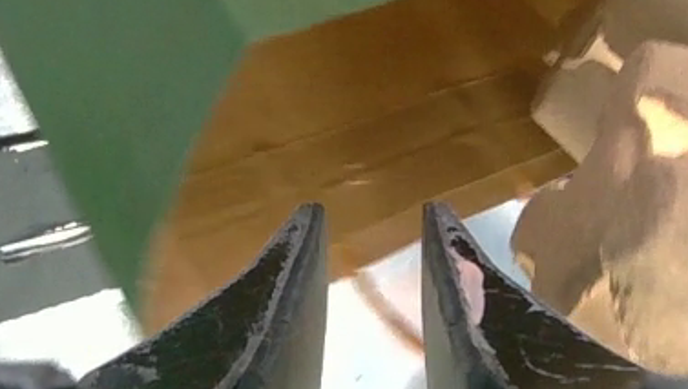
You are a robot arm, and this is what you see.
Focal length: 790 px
* **measured depth of point (601, 42):** 22 centimeters.
* **point (68, 347) distance to camera:** 52 centimeters.
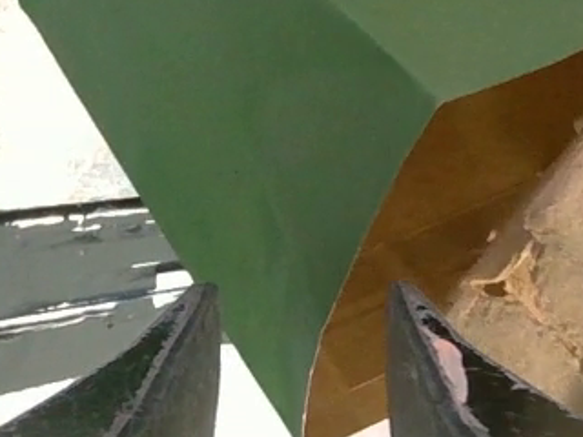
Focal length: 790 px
* **measured depth of point (554, 232):** 12 centimeters.
* **point (245, 20) distance to camera:** 16 centimeters.
